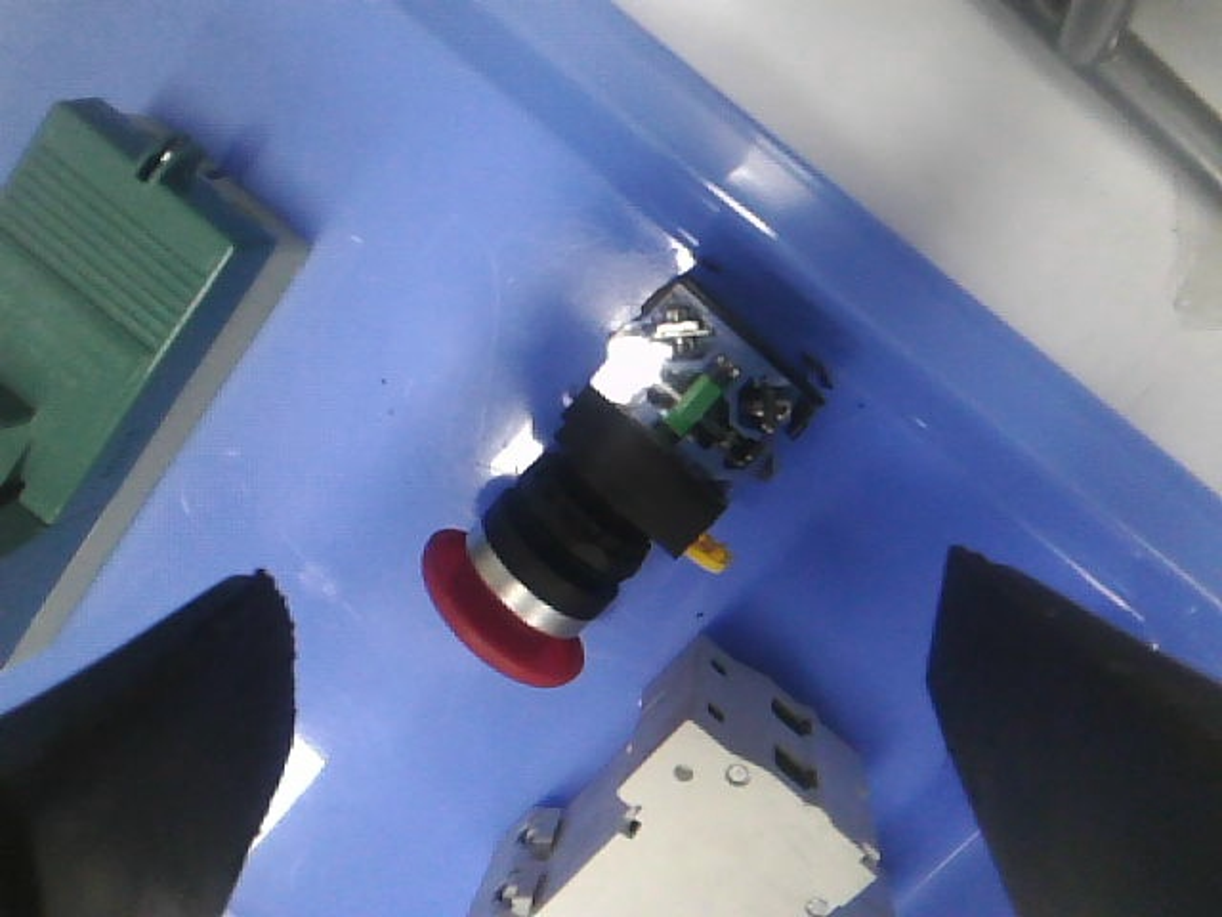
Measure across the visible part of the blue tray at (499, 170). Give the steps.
True size ≈ 19.9 cm
Opposite edges: (178, 458), (1167, 458)
Size in the image = 1167 - 178 = 989 px
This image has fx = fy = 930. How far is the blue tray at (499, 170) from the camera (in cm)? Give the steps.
Distance = focal length × true size / size in the image = 930 × 19.9 / 989 = 18.7 cm
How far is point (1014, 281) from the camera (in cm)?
18.1
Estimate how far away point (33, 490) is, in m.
0.18
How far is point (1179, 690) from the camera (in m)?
0.08
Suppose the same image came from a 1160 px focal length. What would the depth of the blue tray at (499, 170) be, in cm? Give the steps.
Distance = focal length × true size / size in the image = 1160 × 19.9 / 989 = 23.3 cm
